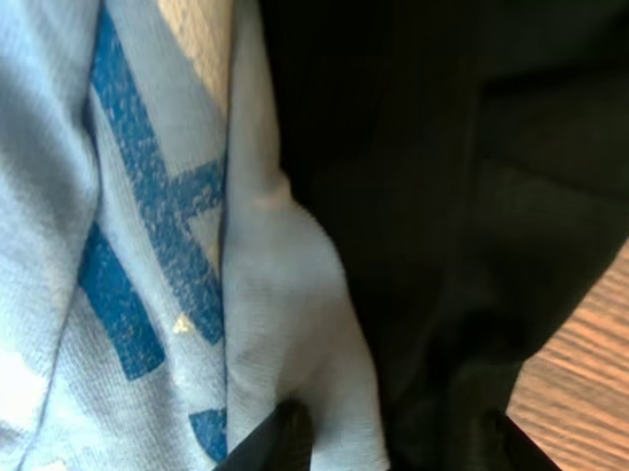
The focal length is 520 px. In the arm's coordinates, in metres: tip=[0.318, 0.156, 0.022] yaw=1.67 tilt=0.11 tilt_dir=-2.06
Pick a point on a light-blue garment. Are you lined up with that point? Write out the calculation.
Light-blue garment: pixel (58, 333)
Where the gripper would land: (393, 397)
Error right in the image: about -0.054 m
Error up in the image: about 0.020 m
Image right, in the arm's axes = (cos(yaw), sin(yaw)) = (cos(1.67), sin(1.67)) = (-0.099, 0.995)
Image up, in the arm's axes = (-sin(yaw), cos(yaw)) = (-0.995, -0.099)
Move = error right * image right + error up * image up = -0.054 * (-0.099, 0.995) + 0.020 * (-0.995, -0.099) = (-0.015, -0.056) m
New position = tip + move = (0.318, 0.156) + (-0.015, -0.056) = (0.303, 0.100) m
Length of the move = sqrt((-0.015)^2 + (-0.056)^2) = 0.058 m
Lined up (within 0.02 m)? 0.058 >= 0.02, so no
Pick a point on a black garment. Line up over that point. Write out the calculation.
Black garment: pixel (483, 76)
Where the gripper would land: (393, 397)
Error right in the image: about 0.013 m
Error up in the image: about 0.060 m
Image right, in the arm's axes = (cos(yaw), sin(yaw)) = (cos(1.67), sin(1.67)) = (-0.099, 0.995)
Image up, in the arm's axes = (-sin(yaw), cos(yaw)) = (-0.995, -0.099)
Move = error right * image right + error up * image up = 0.013 * (-0.099, 0.995) + 0.060 * (-0.995, -0.099) = (-0.061, 0.007) m
New position = tip + move = (0.318, 0.156) + (-0.061, 0.007) = (0.257, 0.163) m
Length of the move = sqrt((-0.061)^2 + 0.007^2) = 0.061 m
Lined up already (within 0.02 m)? 0.061 >= 0.02, so no
